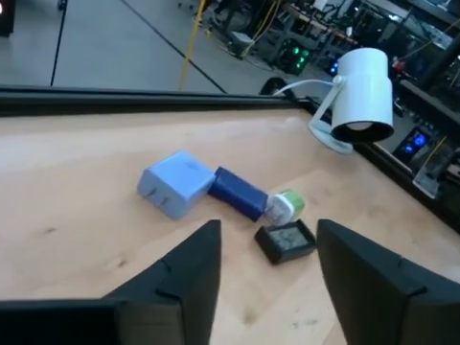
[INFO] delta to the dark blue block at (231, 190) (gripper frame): Left: 1.9 cm, then down: 6.5 cm, then forward: 19.3 cm.
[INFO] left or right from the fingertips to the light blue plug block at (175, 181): Left.
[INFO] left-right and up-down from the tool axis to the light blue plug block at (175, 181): Left: 6.4 cm, then down: 3.9 cm.
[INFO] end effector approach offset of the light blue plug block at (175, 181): 15.0 cm.
